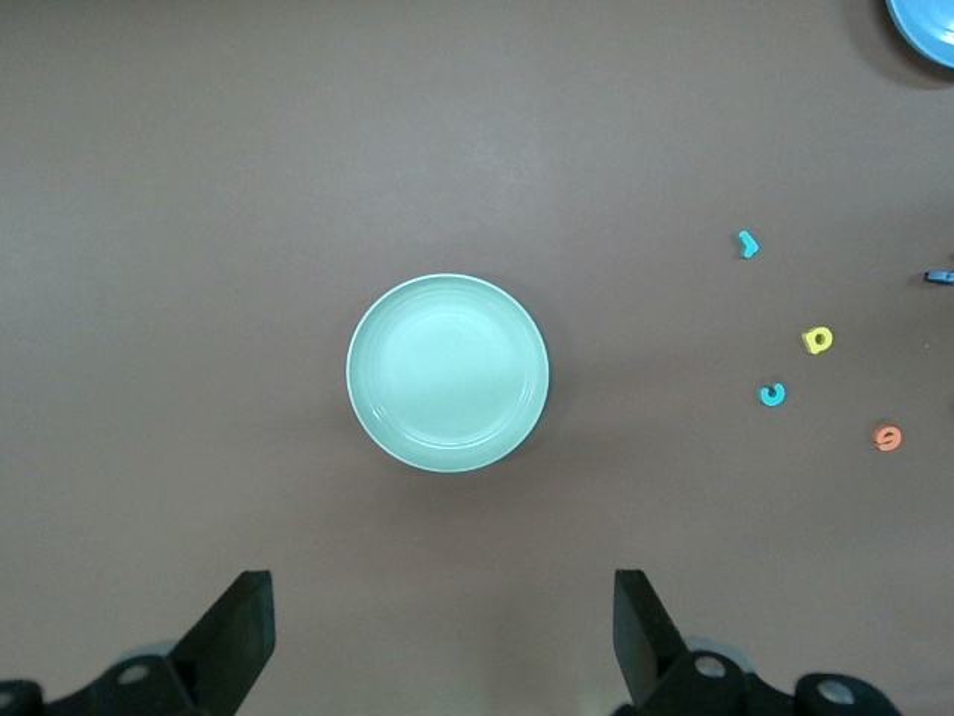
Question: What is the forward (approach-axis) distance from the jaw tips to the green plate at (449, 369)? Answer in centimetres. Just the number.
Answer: 42.2

